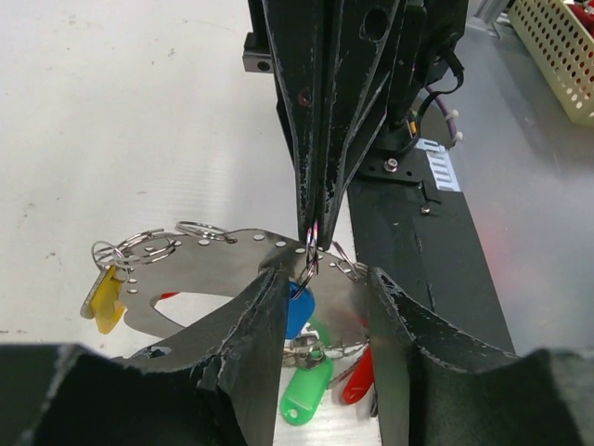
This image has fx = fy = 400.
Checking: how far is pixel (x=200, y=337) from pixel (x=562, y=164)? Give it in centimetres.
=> ~53.1 centimetres
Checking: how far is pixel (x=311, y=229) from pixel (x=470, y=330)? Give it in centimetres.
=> ~22.6 centimetres
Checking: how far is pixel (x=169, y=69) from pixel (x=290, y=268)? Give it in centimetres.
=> ~31.2 centimetres
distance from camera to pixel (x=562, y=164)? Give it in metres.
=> Roughly 0.472 metres from the viewpoint.
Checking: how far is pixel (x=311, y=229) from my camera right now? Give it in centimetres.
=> It's roughly 15.1 centimetres from the lens.
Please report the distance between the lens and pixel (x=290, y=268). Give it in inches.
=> The camera is 6.0 inches from pixel (x=290, y=268).
